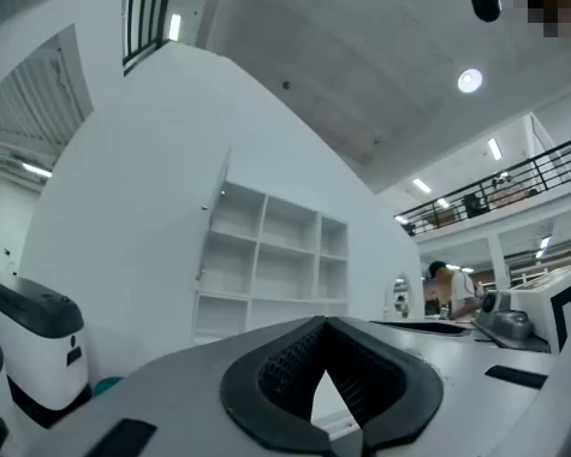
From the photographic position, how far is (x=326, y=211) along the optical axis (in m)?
1.645

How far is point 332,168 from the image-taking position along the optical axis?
1.854 meters

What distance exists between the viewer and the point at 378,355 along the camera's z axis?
5.8cm

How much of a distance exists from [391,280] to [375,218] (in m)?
0.752

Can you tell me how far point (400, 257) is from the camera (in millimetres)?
1969

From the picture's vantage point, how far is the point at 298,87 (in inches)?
143.59

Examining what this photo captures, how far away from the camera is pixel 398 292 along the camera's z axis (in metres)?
1.742

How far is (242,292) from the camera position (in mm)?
1143

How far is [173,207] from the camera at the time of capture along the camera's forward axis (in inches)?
44.48

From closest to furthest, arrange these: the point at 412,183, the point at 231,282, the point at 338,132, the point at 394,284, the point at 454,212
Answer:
the point at 231,282
the point at 394,284
the point at 454,212
the point at 338,132
the point at 412,183

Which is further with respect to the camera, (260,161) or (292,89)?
(292,89)

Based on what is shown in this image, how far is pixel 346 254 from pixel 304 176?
2.705 feet

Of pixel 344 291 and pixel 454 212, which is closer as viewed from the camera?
pixel 344 291

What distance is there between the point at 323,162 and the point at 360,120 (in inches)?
140.65

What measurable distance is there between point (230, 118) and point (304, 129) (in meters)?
0.806

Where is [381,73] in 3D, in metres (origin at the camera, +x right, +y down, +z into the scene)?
(2.065, -3.650, 3.064)

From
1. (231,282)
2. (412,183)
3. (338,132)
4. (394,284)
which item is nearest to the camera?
(231,282)

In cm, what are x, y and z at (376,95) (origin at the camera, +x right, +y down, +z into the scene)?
(213.4, -335.6, 353.5)

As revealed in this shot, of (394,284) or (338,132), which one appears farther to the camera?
(338,132)

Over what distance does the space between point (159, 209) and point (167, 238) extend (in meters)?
0.196

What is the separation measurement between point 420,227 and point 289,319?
13.907ft

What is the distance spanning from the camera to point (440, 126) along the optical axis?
10.632 feet

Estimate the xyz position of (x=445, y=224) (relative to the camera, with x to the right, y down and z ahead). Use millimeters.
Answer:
(3711, -106, 3251)
